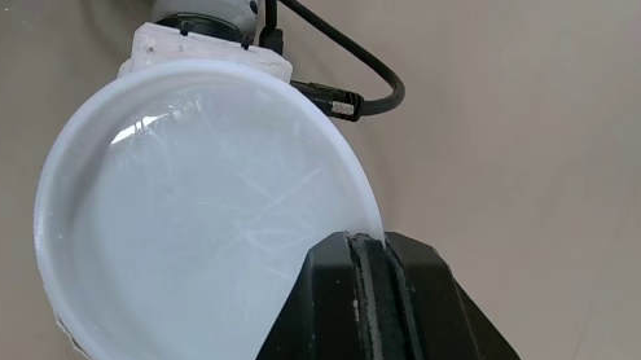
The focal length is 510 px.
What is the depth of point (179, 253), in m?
0.111
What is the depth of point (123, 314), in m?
0.108
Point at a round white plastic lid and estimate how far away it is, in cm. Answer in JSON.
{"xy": [191, 187], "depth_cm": 11.0}
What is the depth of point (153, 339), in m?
0.109
